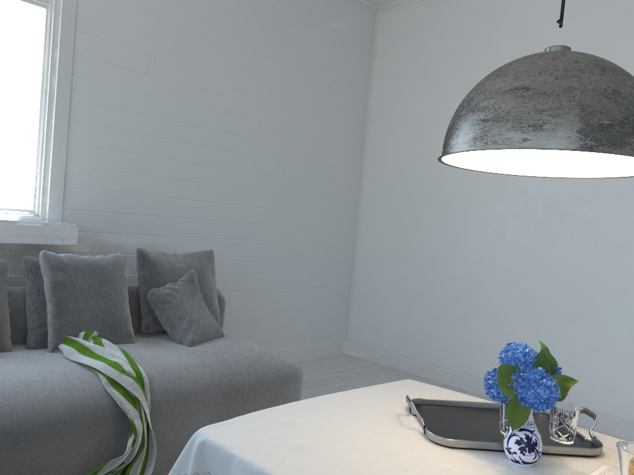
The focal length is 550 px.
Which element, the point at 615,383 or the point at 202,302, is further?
the point at 615,383

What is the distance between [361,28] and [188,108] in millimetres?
2317

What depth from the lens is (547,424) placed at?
6.48ft

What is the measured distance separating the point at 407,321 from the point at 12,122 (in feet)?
12.2

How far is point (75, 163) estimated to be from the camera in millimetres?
3719

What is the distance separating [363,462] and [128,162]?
10.2ft

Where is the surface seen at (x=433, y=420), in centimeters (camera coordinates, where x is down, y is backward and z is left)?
(60, -191, -40)

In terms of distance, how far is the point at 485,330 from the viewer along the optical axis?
4804 millimetres

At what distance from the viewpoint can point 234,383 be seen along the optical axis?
3141mm

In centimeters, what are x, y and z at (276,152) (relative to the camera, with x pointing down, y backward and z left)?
(-86, -499, 37)

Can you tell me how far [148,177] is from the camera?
13.5ft

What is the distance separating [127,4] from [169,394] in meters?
2.75

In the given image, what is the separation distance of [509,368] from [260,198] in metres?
3.57

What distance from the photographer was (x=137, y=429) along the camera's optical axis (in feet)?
8.35

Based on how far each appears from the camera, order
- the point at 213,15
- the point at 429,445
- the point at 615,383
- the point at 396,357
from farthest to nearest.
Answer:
1. the point at 396,357
2. the point at 213,15
3. the point at 615,383
4. the point at 429,445

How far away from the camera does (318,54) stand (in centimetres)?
525

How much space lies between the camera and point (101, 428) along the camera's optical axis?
2.56 m

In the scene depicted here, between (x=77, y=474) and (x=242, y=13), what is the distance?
3.67 meters

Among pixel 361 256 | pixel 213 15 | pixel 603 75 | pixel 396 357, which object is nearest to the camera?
pixel 603 75

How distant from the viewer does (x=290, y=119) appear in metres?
5.07

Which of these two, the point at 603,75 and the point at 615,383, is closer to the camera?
the point at 603,75

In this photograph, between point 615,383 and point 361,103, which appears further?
point 361,103

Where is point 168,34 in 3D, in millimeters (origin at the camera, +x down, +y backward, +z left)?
(-1594, -4114, 1116)
